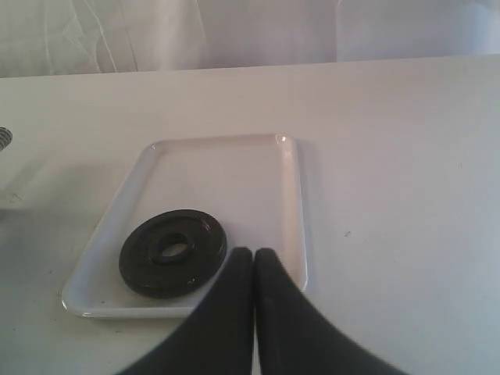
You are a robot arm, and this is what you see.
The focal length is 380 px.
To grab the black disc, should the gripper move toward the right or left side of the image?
Left
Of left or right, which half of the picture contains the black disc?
Left
